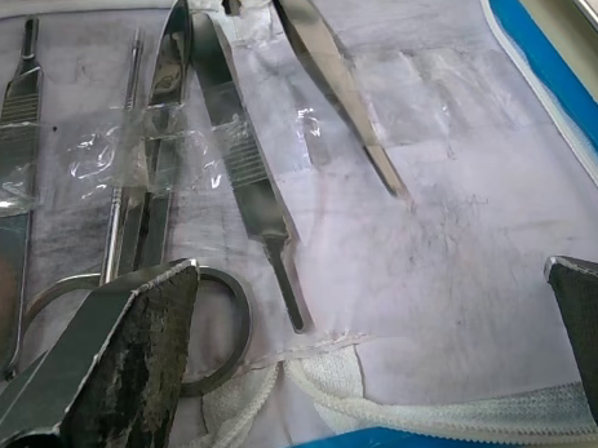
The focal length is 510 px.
> Estimate how far from the lens the spot at pixel (434, 275) is. No need to be exact.
It's about 10 cm away.
> How far off is the spot at pixel (72, 169) from the spot at pixel (434, 275)? No need to be exact.
Around 9 cm.
> Is the camera more than 5 cm away from the spot at pixel (176, 238)?
yes
> Estimate depth: the spot at pixel (72, 169). No need to be exact.
The camera is 12 cm from the spot at pixel (72, 169).
> How far from the camera would you say the spot at pixel (469, 305) is? No need to be exact.
I'd say 10 cm.
